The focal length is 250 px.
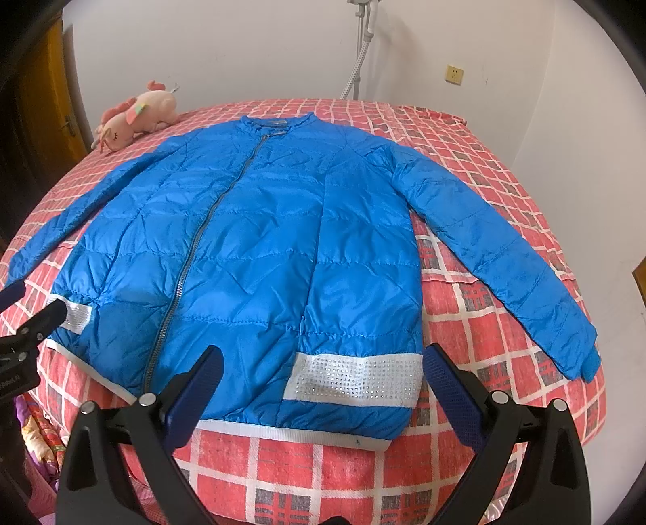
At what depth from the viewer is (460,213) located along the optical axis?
0.948ft

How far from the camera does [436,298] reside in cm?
22.9

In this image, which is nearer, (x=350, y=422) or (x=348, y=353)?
(x=350, y=422)

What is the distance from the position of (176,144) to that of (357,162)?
1.221 feet

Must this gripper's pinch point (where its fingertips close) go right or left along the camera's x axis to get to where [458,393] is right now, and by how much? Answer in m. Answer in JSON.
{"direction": "right", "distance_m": 0.047}

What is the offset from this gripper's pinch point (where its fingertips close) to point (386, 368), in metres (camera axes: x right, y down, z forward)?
(0.048, 0.034, 0.045)

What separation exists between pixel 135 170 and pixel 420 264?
0.49 meters

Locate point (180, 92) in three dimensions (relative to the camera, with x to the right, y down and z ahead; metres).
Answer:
(-0.767, -0.992, 0.906)

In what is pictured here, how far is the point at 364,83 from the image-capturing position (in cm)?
91.3

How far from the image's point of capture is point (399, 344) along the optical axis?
0.610 feet

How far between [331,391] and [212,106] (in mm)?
989

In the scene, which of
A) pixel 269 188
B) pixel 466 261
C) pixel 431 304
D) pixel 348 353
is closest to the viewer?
pixel 348 353

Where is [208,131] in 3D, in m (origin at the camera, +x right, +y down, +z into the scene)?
(-0.250, -0.319, 0.439)

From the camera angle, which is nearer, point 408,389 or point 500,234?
point 408,389

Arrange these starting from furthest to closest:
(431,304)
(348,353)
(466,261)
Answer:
(466,261), (431,304), (348,353)

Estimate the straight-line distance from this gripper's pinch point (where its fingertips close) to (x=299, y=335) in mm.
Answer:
66

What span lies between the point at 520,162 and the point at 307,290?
156.8 centimetres

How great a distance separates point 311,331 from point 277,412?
2.76 inches

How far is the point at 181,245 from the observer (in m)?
0.24

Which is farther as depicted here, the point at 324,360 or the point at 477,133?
the point at 477,133

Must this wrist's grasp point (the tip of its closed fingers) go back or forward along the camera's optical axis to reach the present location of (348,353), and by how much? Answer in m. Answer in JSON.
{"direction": "forward", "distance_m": 0.057}

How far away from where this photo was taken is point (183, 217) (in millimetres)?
263

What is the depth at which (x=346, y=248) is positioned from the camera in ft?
0.80

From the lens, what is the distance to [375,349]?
0.609 ft

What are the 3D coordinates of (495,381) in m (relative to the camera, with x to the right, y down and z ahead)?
(0.166, 0.101, 0.179)

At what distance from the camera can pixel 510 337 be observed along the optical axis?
20.4 cm

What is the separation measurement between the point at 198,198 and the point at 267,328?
21.5 cm
